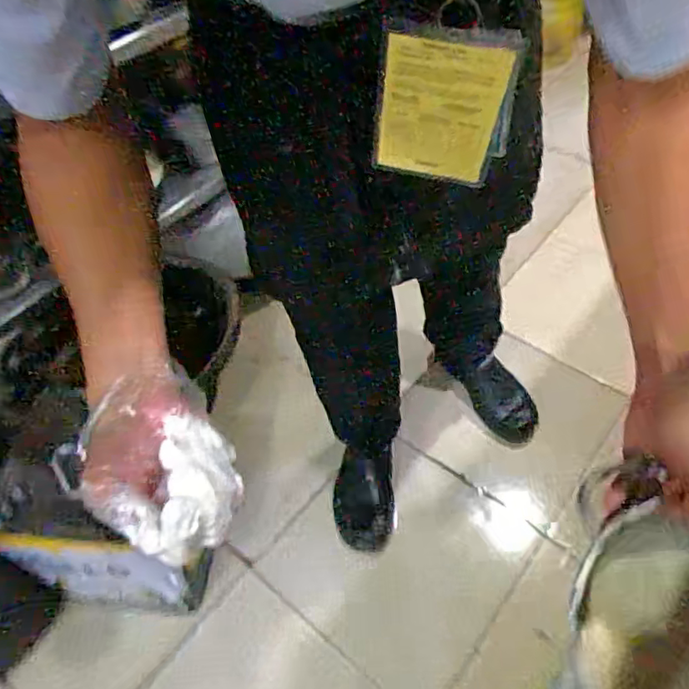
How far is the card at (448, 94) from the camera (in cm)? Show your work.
Opposite edges: (459, 28), (441, 180)
Real size ≈ 10.7 cm
Size in the image = √((459 - 441)² + (180 - 28)²) = 153 px
Focal length ≈ 560 px
Distance from the camera = focal length × real size / size in the image = 560 × 10.7 / 153 = 39.2 cm
